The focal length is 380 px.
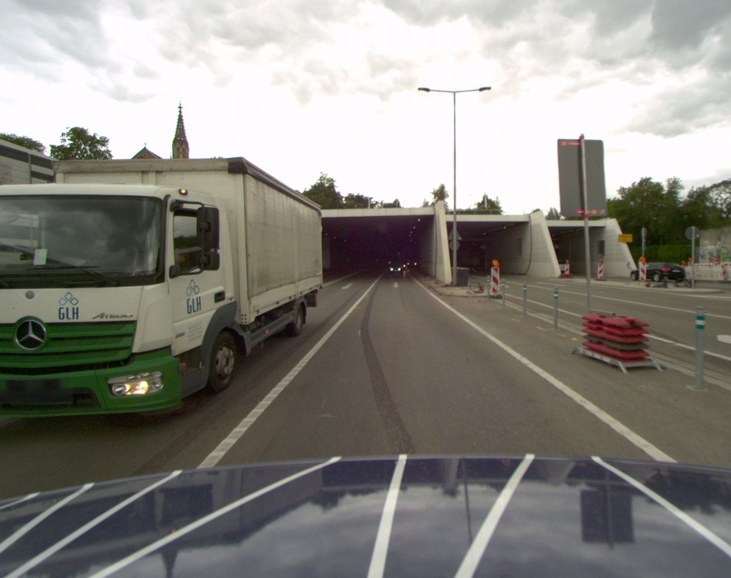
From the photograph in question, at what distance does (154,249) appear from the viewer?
4.68 meters

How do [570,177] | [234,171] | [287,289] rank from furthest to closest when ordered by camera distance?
1. [287,289]
2. [570,177]
3. [234,171]

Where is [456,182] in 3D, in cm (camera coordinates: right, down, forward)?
(523, -603, 2062)

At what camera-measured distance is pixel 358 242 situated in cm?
6985

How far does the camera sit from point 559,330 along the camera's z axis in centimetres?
818

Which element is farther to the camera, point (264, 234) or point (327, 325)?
point (327, 325)

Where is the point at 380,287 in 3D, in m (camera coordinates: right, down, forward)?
(1.08, -0.13, 23.89)

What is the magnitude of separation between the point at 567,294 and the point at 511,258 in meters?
25.9

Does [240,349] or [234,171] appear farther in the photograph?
[240,349]

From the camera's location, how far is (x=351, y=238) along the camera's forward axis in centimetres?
6043

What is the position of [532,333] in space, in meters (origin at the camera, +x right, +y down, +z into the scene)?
(3.87, 1.01, 8.33)

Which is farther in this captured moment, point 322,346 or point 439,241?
point 439,241

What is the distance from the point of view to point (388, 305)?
14771 millimetres

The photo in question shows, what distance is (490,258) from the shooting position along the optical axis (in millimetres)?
53328

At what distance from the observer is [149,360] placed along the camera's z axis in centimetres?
376

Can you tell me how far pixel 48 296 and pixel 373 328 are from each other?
678 cm

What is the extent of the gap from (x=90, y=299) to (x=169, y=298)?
2.03 ft

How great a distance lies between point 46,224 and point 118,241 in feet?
3.39

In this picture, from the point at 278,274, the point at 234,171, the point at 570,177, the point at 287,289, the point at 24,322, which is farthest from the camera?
the point at 287,289

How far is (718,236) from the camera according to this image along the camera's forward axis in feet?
101

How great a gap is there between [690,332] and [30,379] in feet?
35.9

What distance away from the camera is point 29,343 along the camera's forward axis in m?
3.81

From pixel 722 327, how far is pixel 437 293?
11.6 m
